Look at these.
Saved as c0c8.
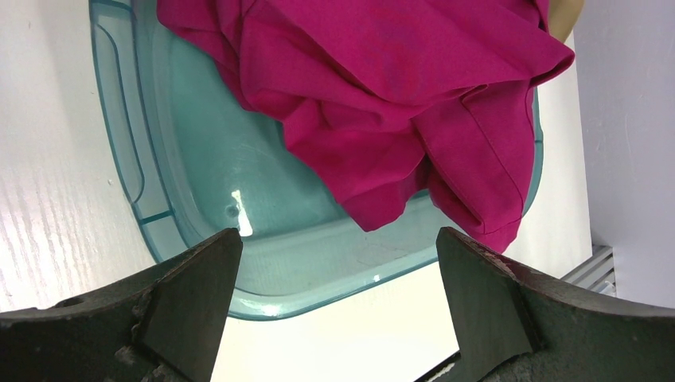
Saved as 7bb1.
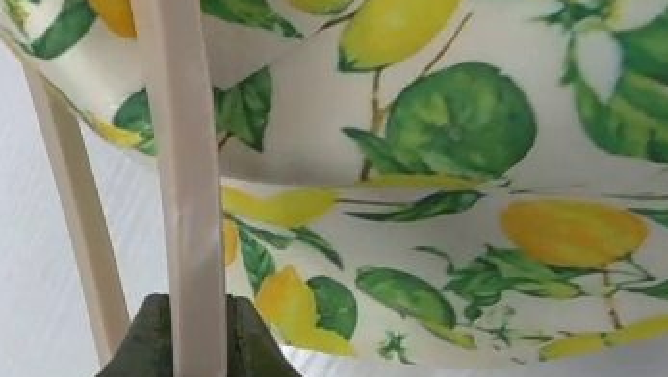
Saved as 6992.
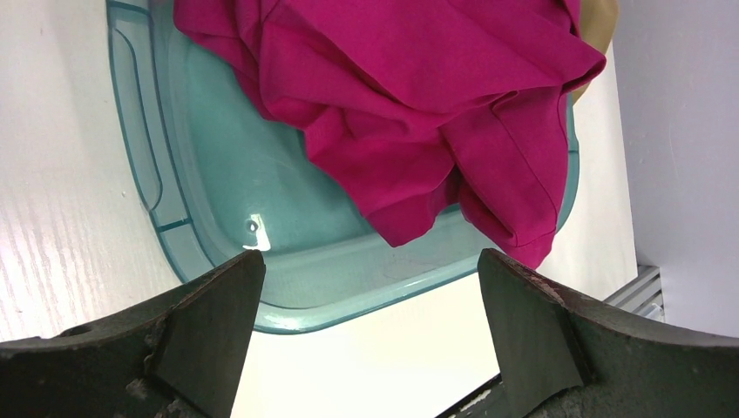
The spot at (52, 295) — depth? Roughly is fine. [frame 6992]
22 centimetres
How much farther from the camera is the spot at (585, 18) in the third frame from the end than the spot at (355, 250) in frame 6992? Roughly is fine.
28 centimetres
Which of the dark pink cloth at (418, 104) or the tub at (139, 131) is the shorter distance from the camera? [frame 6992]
The tub
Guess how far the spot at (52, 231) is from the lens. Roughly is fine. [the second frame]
29 centimetres
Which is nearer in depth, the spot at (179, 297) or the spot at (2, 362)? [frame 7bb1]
The spot at (179, 297)
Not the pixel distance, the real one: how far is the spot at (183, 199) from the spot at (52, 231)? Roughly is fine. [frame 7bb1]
20 centimetres
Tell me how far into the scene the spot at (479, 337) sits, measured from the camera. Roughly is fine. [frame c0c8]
10 centimetres
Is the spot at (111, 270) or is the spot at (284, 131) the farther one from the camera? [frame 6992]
The spot at (284, 131)
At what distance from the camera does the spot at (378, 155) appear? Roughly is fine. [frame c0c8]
29 centimetres
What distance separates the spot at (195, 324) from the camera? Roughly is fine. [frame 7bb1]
10 centimetres
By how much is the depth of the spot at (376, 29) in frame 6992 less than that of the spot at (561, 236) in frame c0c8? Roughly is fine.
30 centimetres
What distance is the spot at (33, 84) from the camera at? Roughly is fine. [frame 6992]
21 centimetres
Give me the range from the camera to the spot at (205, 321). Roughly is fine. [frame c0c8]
11 centimetres
